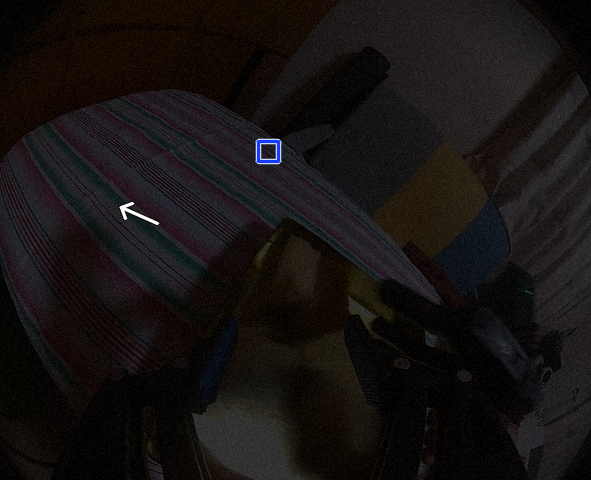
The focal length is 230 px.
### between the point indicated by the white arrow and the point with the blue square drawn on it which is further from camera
point with the blue square drawn on it

